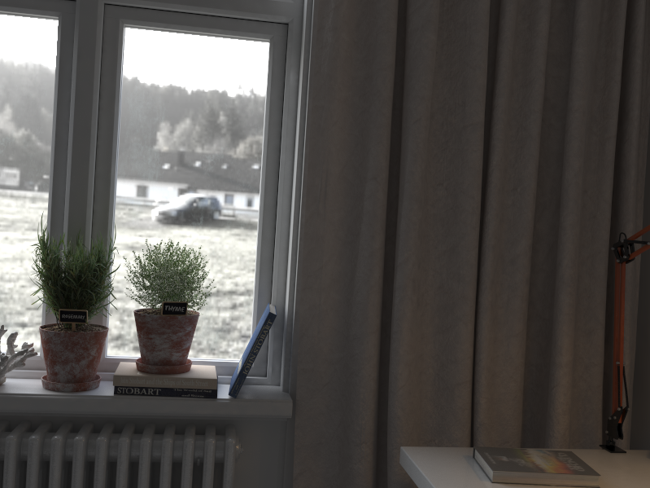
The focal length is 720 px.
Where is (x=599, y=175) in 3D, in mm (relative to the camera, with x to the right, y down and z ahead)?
(678, -168, 1770)

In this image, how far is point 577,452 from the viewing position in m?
1.57

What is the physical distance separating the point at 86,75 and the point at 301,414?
971mm

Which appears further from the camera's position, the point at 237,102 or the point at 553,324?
the point at 237,102

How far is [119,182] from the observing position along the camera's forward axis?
1835 mm

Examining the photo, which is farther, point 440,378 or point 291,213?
point 291,213

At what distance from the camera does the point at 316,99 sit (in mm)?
1689

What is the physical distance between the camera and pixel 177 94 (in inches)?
72.8

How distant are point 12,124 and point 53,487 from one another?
0.87 metres

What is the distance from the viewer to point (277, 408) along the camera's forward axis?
5.57 feet

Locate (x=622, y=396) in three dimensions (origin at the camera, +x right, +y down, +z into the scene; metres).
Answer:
(0.72, 0.37, 1.73)

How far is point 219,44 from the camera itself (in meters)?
1.86

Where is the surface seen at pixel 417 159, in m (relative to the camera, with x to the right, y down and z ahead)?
(0.21, -0.19, 1.65)

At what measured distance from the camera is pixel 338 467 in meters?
1.72

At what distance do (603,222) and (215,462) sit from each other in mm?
1094

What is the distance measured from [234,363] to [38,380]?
18.7 inches

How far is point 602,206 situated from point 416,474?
0.82 metres

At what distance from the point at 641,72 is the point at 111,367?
1501 mm

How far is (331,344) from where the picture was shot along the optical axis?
1.71 metres

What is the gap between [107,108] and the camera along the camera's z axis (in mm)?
1801

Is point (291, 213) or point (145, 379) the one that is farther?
point (291, 213)
